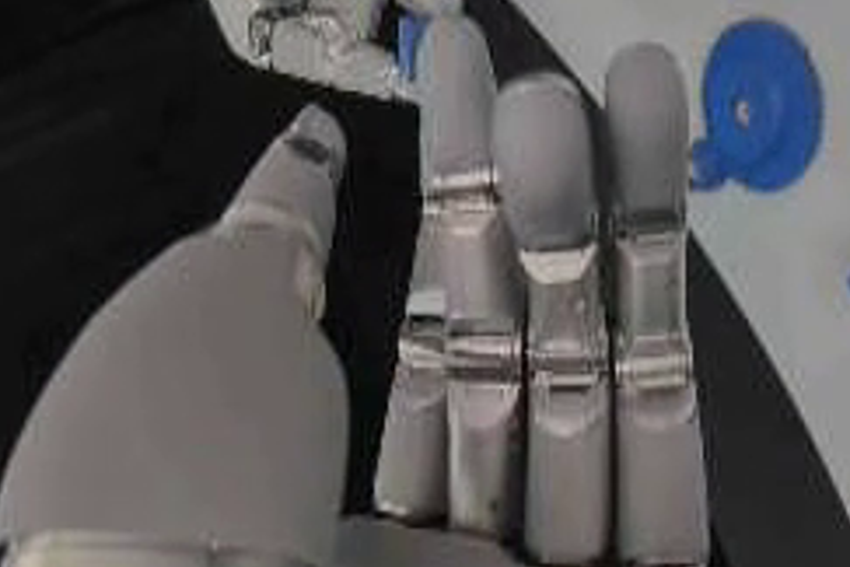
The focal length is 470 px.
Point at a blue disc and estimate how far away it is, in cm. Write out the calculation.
Position in the image: (760, 92)
Endpoints: (764, 22), (764, 190)
Size in pixels = 190 − 22 = 168 px
Real size ≈ 5.7 cm
Depth = focal length × real size ÷ size in pixels = 470 × 5.7 ÷ 168 = 15.9 cm
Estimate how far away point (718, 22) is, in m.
0.17
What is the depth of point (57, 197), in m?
0.84
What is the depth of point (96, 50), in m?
1.13
